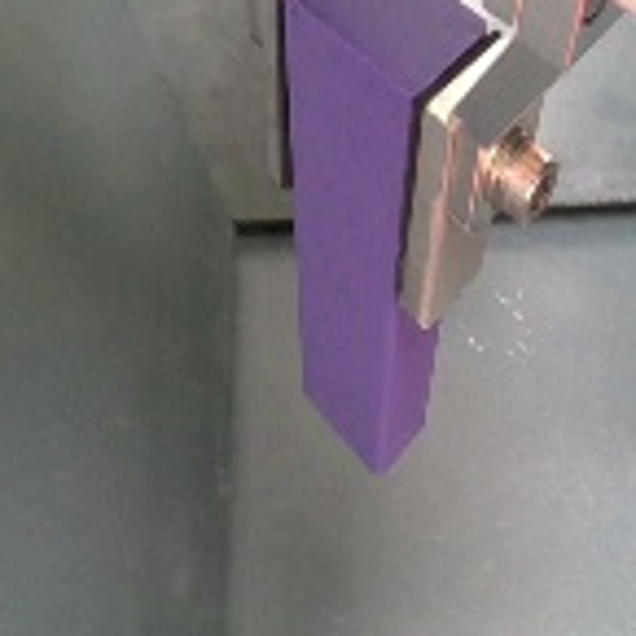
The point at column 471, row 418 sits 29.1 cm from the camera.
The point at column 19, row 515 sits 19.9 cm from the camera.
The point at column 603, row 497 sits 27.3 cm from the camera.
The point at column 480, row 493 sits 27.5 cm from the camera.
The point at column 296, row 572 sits 26.1 cm from the camera.
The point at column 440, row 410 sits 29.3 cm from the camera.
